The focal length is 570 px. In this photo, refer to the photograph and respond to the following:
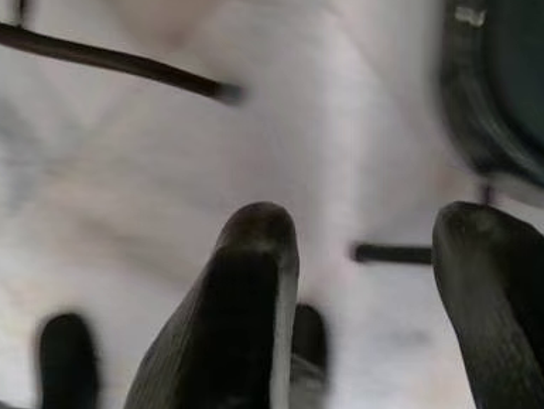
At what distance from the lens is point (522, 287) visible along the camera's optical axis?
69mm

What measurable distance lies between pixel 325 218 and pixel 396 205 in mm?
83

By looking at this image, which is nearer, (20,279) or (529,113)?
(529,113)

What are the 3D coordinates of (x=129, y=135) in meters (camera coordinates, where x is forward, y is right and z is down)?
(0.690, -0.169, -0.083)

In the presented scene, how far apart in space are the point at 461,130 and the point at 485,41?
40 mm

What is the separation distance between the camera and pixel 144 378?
0.066 meters

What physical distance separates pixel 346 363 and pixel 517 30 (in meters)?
0.478

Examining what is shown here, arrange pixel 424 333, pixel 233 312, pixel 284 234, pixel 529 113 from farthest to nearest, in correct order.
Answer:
pixel 424 333 → pixel 529 113 → pixel 284 234 → pixel 233 312

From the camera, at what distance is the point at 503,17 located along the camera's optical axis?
9.52 inches

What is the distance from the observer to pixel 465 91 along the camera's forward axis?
0.801ft

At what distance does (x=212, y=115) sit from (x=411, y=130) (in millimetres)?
236

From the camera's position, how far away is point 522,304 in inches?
2.61

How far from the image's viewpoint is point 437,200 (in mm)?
648

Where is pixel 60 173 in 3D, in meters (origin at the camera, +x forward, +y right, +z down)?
(0.694, -0.251, -0.038)

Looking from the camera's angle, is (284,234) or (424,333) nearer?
(284,234)

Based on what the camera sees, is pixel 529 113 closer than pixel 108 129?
Yes

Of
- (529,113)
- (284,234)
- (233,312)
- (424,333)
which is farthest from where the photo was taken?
(424,333)

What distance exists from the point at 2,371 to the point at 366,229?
0.451m

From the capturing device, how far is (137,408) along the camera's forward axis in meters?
0.064

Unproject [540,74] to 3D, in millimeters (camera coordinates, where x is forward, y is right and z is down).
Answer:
(239, 117, -57)

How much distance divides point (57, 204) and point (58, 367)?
18.6 centimetres

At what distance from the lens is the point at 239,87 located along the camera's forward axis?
686mm

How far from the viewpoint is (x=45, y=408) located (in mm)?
602
